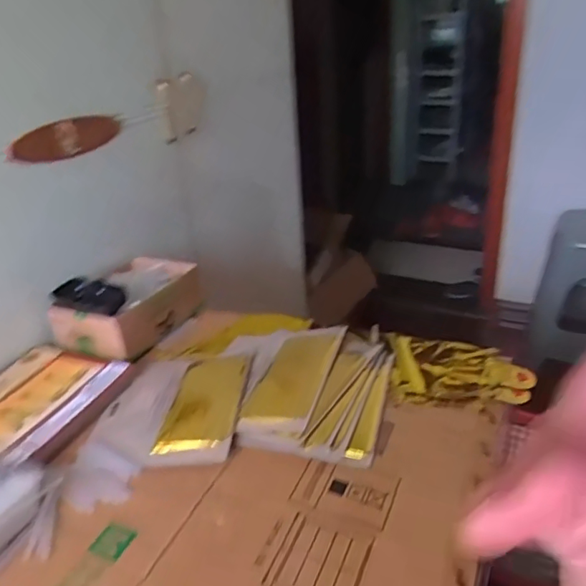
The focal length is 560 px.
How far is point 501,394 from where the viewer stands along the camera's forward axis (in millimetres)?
667

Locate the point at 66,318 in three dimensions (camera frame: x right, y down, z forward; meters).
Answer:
(-0.302, 0.034, 0.742)

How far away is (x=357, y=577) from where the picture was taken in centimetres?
45.5

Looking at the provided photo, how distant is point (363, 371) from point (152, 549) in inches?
11.90

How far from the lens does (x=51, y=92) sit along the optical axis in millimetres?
1163

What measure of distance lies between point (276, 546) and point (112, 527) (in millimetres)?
151

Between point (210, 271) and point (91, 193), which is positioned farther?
point (210, 271)

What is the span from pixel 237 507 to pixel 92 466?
6.52 inches

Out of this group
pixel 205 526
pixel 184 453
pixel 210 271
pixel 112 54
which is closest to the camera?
pixel 205 526

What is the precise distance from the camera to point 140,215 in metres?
1.309

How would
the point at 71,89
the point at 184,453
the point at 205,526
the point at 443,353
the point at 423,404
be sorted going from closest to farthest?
the point at 205,526
the point at 184,453
the point at 423,404
the point at 443,353
the point at 71,89

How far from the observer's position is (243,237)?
1636 millimetres

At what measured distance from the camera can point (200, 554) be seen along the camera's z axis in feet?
1.557

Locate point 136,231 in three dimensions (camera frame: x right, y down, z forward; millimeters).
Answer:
(-383, -152, 1360)

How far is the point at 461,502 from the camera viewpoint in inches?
20.59

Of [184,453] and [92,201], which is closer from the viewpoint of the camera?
[184,453]

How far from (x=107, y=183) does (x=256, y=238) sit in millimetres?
540

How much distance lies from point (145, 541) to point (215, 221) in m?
1.108

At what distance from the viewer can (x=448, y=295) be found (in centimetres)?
281.6

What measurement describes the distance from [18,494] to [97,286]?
0.316 meters

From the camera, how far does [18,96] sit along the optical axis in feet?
3.844

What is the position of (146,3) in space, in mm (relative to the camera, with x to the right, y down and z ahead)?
(-235, -463, 891)

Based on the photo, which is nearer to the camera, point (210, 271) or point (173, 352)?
point (173, 352)
